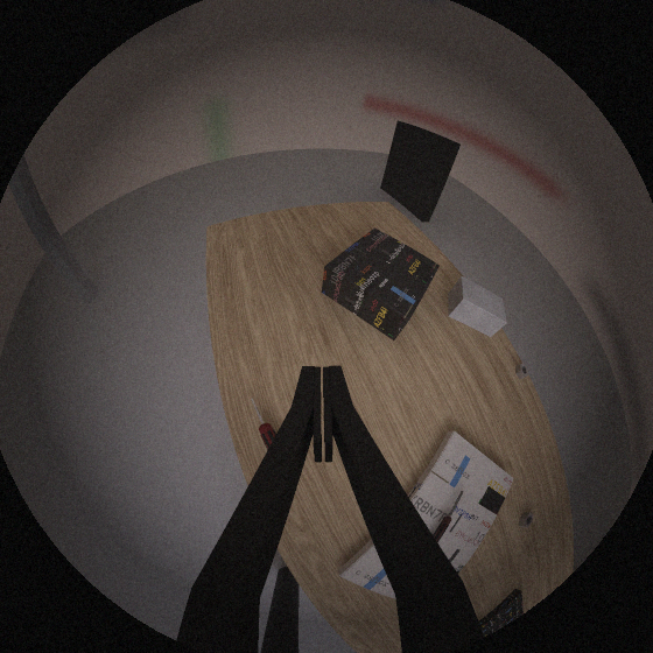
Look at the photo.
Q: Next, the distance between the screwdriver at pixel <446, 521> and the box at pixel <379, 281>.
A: ~320mm
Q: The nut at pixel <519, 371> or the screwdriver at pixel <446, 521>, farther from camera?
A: The nut
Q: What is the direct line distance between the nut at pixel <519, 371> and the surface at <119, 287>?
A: ~2161mm
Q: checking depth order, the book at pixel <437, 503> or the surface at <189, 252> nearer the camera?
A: The book at pixel <437, 503>
